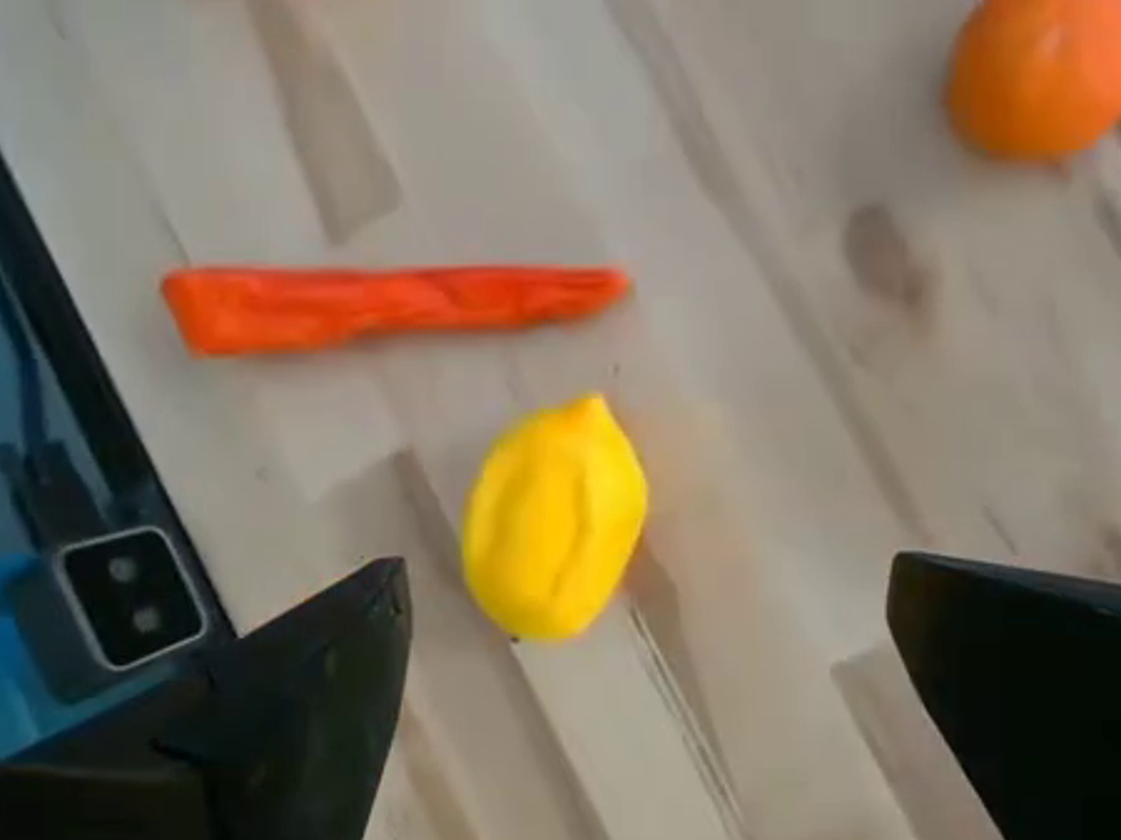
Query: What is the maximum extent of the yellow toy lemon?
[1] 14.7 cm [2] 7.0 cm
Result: [2] 7.0 cm
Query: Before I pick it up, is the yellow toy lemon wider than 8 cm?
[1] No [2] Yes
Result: [1] No
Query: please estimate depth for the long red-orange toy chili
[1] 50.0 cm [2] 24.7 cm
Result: [2] 24.7 cm
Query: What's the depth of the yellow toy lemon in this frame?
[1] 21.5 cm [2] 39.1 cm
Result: [1] 21.5 cm
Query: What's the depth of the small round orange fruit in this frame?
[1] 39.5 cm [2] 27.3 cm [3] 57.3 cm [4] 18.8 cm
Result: [4] 18.8 cm
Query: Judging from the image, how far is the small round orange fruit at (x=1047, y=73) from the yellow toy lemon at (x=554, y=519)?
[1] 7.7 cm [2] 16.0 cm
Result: [2] 16.0 cm
